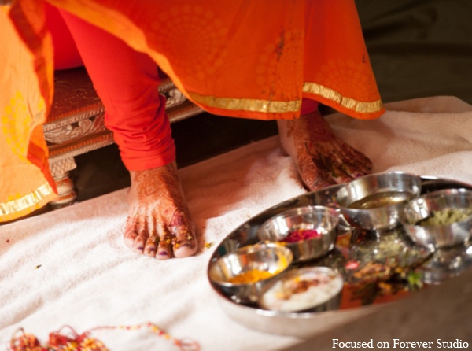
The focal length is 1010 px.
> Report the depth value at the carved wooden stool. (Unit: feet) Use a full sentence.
From the lens, the carved wooden stool is about 5.7 feet away.
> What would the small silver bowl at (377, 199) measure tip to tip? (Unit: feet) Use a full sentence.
The maximum extent of the small silver bowl at (377, 199) is roughly 0.4 feet.
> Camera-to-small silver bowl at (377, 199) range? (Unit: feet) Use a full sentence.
Looking through the camera, the small silver bowl at (377, 199) is about 4.9 feet away.
